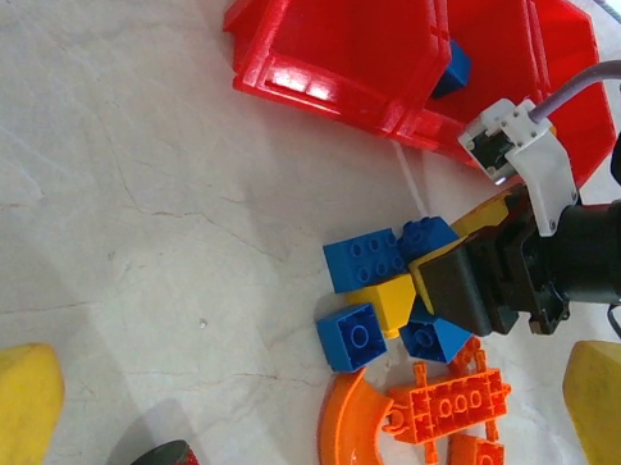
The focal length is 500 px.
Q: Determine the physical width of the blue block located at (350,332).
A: 3.7 cm
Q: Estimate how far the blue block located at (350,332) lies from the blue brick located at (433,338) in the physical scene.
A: 6.7 cm
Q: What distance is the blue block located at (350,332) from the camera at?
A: 29.9 cm
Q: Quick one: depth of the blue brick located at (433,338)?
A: 33.0 cm
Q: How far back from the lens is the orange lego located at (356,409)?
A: 29.7 cm
